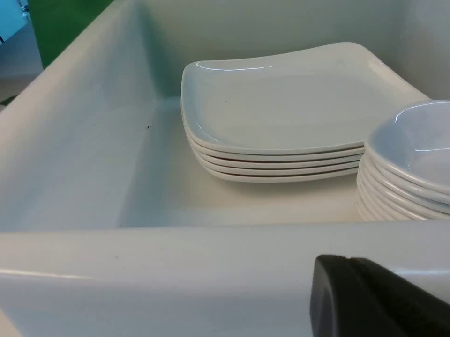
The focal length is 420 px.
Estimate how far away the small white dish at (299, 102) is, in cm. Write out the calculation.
Real size ≈ 23.5 cm
Edge pixels: (183, 117), (412, 86)
Apparent size = √((412 - 183)² + (117 - 86)²) = 231 px
Distance = focal length · real size / apparent size = 420 · 23.5 / 231 = 42.7 cm
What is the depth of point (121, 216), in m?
0.388
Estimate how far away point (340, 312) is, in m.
0.085
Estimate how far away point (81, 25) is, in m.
0.611
